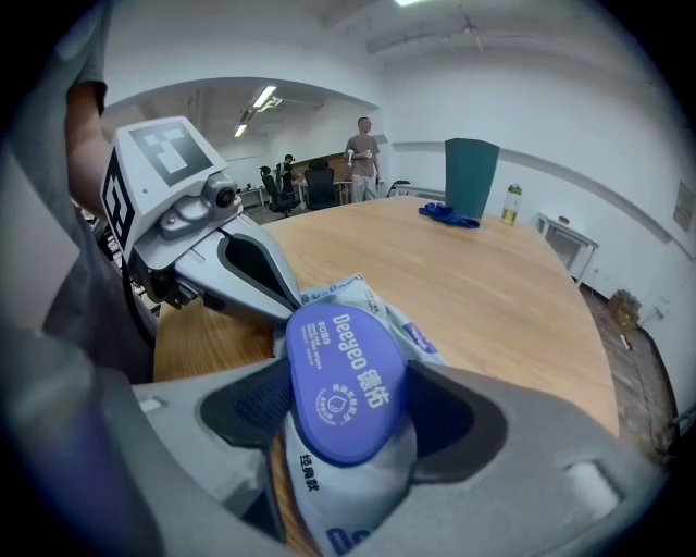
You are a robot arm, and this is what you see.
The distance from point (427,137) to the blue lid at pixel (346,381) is 321.6 centimeters.
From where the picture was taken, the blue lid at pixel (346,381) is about 9.9 centimeters away.
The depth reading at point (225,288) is 9.8 centimeters.
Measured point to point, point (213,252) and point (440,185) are 308.8 centimeters apart.
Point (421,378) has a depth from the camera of 7.1 centimeters.
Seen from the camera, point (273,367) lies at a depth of 7.4 centimeters.
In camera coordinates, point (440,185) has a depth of 226.7 centimeters.
